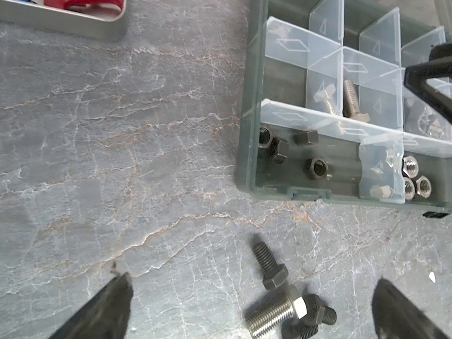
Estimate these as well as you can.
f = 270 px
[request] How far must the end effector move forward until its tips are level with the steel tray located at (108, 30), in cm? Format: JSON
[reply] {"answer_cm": 14.9}
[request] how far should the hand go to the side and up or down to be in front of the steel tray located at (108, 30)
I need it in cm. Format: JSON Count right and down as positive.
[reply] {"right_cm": -10.5, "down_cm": -6.5}
